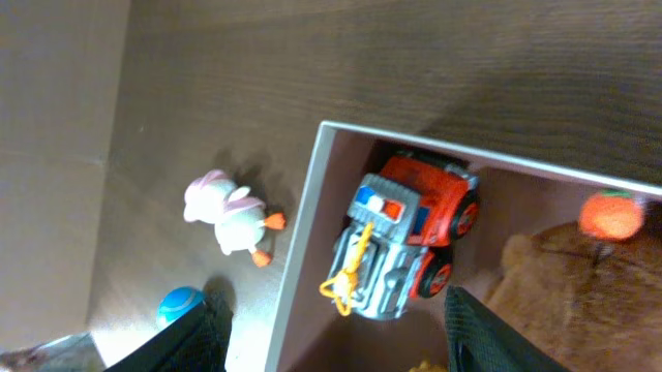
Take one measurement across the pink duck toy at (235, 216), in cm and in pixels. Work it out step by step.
Physical size: about 5.4 cm
Edge pixels: (217, 238), (251, 197)
Apparent size = sqrt((251 - 217)^2 + (238 - 197)^2) = 53 px
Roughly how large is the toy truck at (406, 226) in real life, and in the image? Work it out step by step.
Physical size: about 10.4 cm
Edge pixels: (366, 316), (437, 158)
Apparent size = sqrt((437 - 366)^2 + (316 - 158)^2) = 173 px
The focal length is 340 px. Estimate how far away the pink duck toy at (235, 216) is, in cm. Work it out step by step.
Depth = focal length * physical size / apparent size = 340 * 5.4 / 53 = 34.6 cm
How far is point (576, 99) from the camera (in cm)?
19.2
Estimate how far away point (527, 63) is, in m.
0.210
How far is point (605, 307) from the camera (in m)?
0.122
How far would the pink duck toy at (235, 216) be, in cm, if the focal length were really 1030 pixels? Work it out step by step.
Depth = focal length * physical size / apparent size = 1030 * 5.4 / 53 = 104.9 cm
